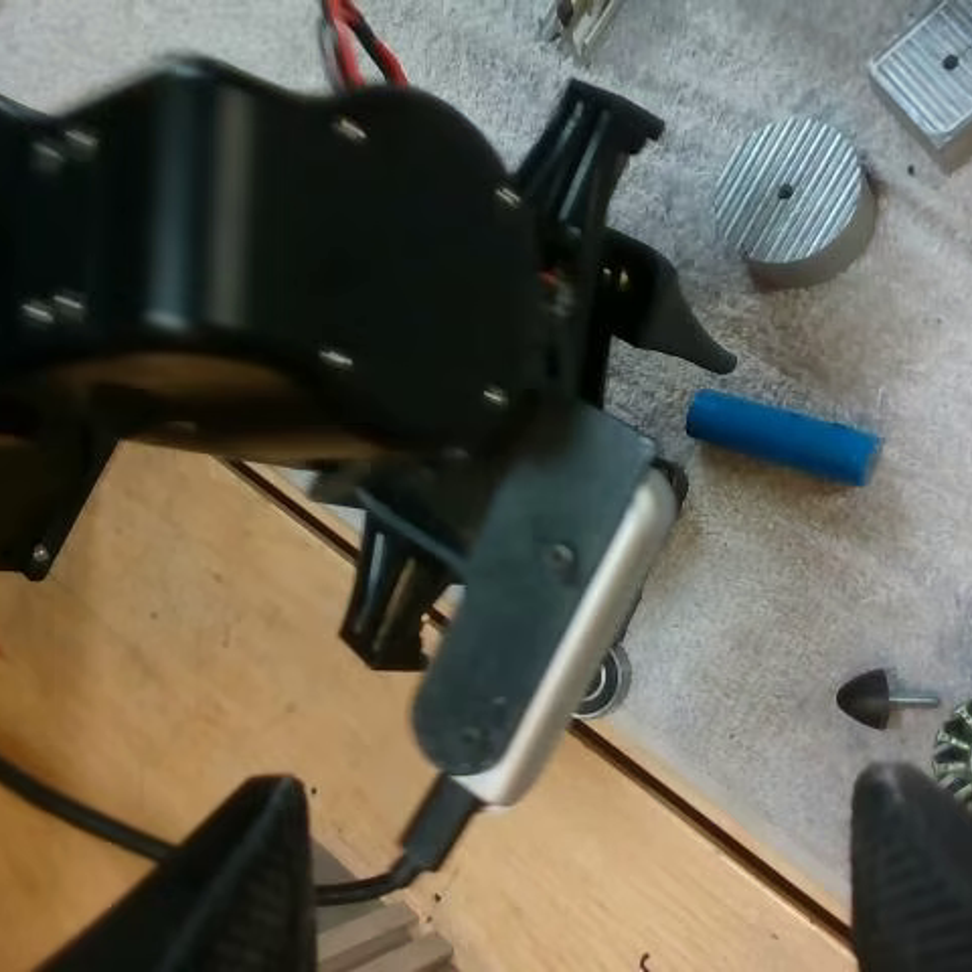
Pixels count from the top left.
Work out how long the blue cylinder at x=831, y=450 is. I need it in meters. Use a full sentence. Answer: The longest side of the blue cylinder at x=831, y=450 is approximately 0.066m.
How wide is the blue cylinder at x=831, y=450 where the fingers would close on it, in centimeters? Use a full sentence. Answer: The blue cylinder at x=831, y=450 is approximately 1.8cm in width.
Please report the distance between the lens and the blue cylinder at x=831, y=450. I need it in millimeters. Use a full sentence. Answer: From the lens, the blue cylinder at x=831, y=450 is about 412mm away.
